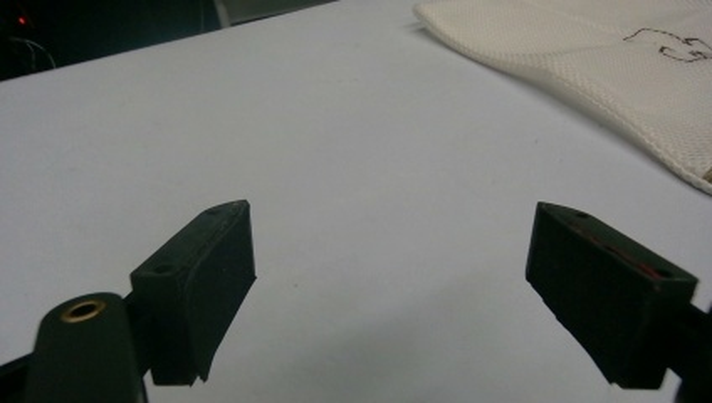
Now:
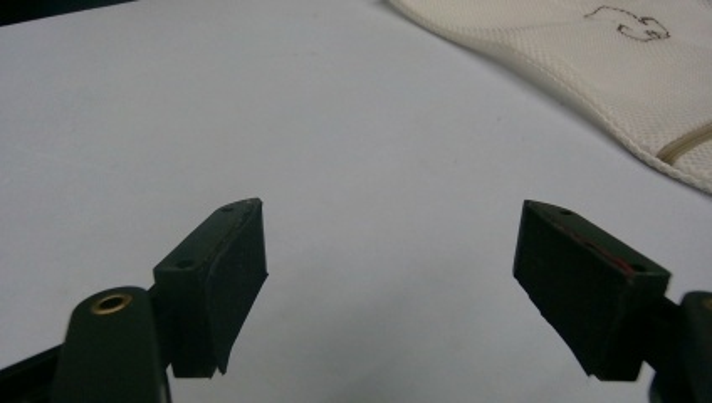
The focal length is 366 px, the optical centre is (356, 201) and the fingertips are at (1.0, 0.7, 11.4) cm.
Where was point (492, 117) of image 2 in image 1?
[530, 139]
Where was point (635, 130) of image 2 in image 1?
[679, 151]
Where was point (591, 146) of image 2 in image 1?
[633, 168]
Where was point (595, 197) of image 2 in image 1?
[637, 217]
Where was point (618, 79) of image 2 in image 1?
[660, 101]
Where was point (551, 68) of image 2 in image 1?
[590, 90]
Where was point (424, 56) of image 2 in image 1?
[461, 81]
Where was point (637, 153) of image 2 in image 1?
[682, 175]
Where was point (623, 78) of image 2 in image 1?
[666, 99]
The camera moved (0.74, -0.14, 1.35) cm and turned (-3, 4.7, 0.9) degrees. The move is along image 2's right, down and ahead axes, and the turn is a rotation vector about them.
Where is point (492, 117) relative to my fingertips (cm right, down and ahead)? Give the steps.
Match in image 1: (530, 139)
Lens distortion: small
Without the rotation = (530, 139) rotated by (3, -4.7, -0.9) degrees = (495, 119)
Disparity in x = 495 − 492 = 3 px, too small to triangulate
Depth by eye ≈ 24.0 cm
Right of the camera = (x − centre x) × depth ÷ focal length = (492 − 356) × 24.0 ÷ 366 = 8.9 cm
Down from the camera = (y − centre y) × depth ÷ focal length = (117 − 201) × 24.0 ÷ 366 = -5.5 cm
From the fingertips = (right, down, depth) − fingertips = (8.9, -5.5, 24.0) − (1.0, 0.7, 11.4) = (7.9, -6.2, 12.6) cm
Is that point where the fingertips would close? no
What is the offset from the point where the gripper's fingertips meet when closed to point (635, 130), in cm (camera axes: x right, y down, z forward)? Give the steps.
Match in image 1: (679, 151)
Lens distortion: small
Without the rotation = (679, 151) rotated by (3, -4.7, -0.9) degrees = (631, 131)
Disparity in x = 631 − 635 = -4 px, too small to triangulate
Depth by eye ≈ 22.9 cm
Right of the camera ≈ 17.7 cm
Down from the camera ≈ -4.5 cm
From the fingertips = (right, down, depth) − fingertips = (17.7, -4.5, 22.9) − (1.0, 0.7, 11.4) = (16.7, -5.2, 11.5) cm
Is that point where the fingertips would close? no
